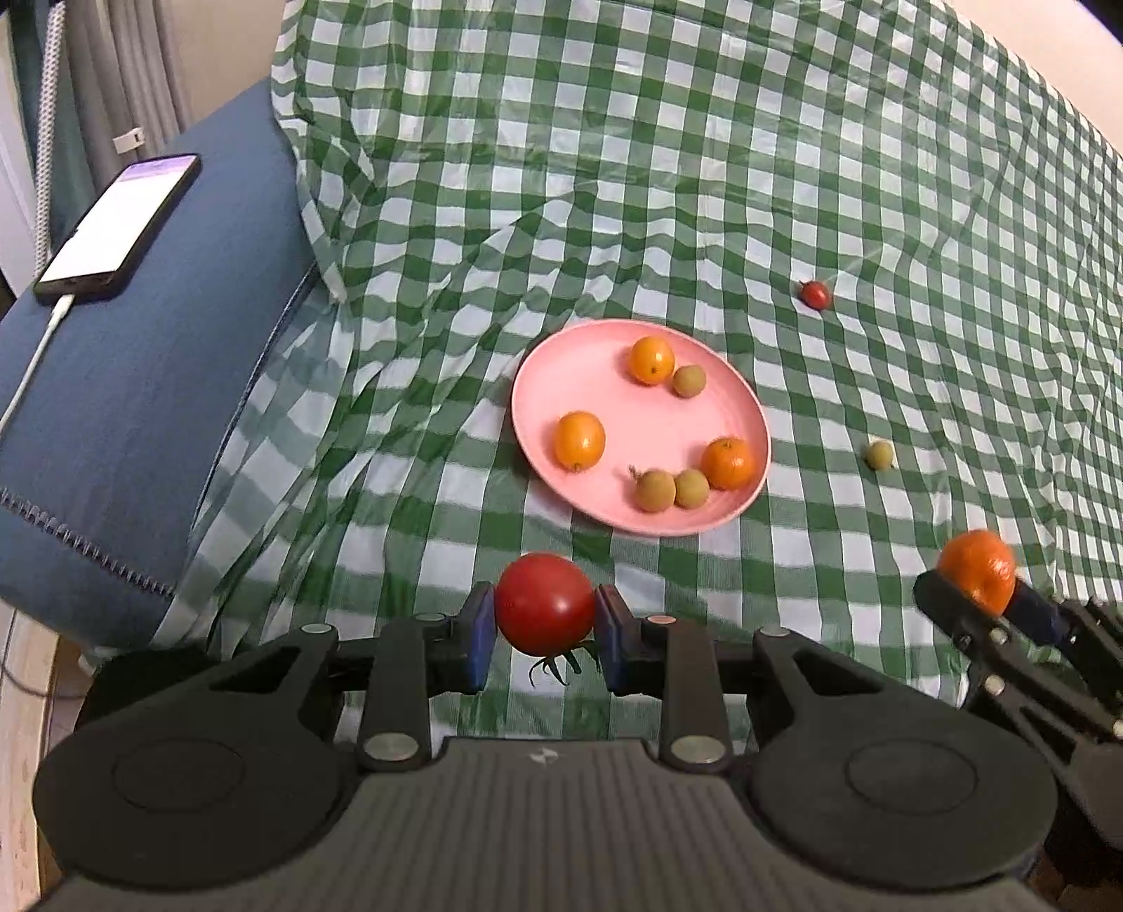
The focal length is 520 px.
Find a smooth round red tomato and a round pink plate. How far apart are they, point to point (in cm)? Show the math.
Smooth round red tomato: at (545, 604), depth: about 13.4 cm
Round pink plate: at (583, 365), depth: about 41.5 cm
Gap across the image: about 12.2 cm
Depth gap = 41.5 - 13.4 = 28.1 cm
Straight-line distance = sqrt(gap across the image^2 + depth gap^2) = sqrt(12.2^2 + 28.1^2) = 30.6 cm
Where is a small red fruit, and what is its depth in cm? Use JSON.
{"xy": [816, 293], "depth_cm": 49.8}
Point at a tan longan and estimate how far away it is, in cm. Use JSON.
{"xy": [878, 454], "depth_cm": 39.4}
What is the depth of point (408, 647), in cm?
8.7
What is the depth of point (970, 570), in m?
0.146
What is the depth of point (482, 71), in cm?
46.1
